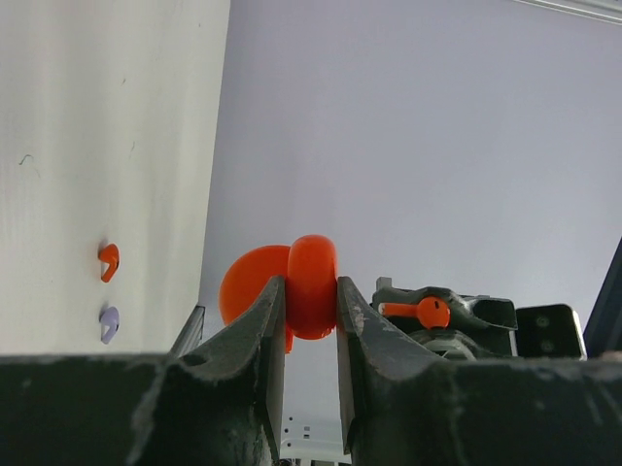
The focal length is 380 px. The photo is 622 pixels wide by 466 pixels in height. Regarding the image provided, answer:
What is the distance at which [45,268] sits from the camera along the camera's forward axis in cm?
22.1

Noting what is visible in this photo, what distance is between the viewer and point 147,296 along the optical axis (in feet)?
1.386

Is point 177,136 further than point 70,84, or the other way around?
point 177,136

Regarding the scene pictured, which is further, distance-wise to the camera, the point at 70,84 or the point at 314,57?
the point at 314,57

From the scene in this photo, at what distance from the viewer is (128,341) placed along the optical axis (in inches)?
15.06

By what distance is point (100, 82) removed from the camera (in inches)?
9.87

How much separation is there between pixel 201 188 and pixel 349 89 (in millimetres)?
338

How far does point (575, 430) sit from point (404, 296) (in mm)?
177

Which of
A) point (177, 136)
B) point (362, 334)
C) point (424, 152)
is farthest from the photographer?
point (424, 152)

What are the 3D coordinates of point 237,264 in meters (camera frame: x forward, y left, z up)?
(0.167, 0.035, -0.014)

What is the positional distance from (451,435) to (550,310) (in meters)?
0.287

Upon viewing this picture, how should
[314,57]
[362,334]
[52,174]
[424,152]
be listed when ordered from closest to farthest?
[362,334], [52,174], [314,57], [424,152]

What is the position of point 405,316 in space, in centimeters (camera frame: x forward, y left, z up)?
(18.9, -4.4, -4.2)

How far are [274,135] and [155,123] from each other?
0.389m

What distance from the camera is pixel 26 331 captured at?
0.212 meters

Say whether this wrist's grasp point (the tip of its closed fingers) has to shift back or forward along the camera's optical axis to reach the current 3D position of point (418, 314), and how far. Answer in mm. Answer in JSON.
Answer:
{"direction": "forward", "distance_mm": 31}

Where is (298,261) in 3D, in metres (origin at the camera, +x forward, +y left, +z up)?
(0.141, 0.007, -0.011)

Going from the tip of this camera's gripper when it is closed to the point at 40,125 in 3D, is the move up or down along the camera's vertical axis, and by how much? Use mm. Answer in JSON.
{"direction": "up", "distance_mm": 75}

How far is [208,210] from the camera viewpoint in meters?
0.768

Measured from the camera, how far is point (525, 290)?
0.848 m

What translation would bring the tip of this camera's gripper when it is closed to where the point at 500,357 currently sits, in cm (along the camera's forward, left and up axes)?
(9.9, -12.3, -6.4)

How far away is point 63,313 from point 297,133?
1.862 ft

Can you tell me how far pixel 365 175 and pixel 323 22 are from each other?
295mm

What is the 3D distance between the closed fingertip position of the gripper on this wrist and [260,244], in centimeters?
65.5

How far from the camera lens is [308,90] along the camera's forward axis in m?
0.724

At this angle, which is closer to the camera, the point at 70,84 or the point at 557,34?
the point at 70,84

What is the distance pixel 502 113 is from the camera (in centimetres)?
75.0
